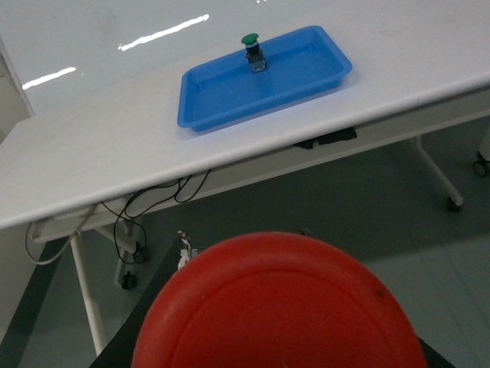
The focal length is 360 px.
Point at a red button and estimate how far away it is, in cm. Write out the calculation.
Location: (276, 305)
Edges: (154, 300), (396, 300)
Span in the image = 396 - 154 = 242 px
Real span ≈ 5.0 cm
Distance from the camera = focal length * real span / span in the image = 360 * 5.0 / 242 = 7.4 cm
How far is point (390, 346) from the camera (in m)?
0.066
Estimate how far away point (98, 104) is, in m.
0.996
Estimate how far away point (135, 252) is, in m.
1.447
